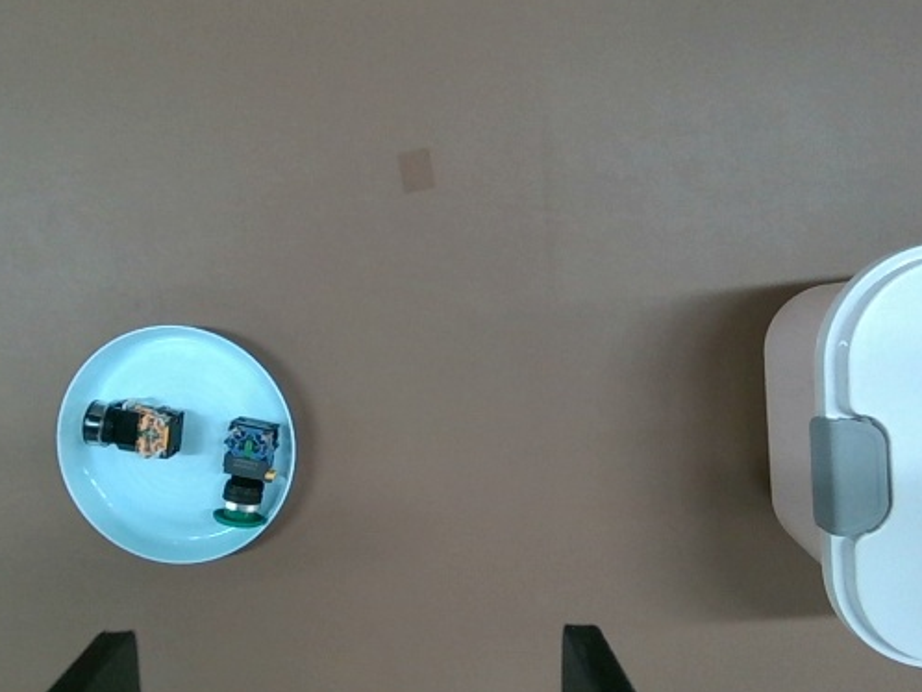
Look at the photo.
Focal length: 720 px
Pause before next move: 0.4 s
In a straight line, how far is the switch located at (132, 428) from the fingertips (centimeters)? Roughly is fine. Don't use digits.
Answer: Forty-one centimetres
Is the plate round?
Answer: Yes, the plate is round.
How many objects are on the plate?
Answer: Two objects.
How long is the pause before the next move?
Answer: 0.4 s
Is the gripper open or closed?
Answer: It is open.
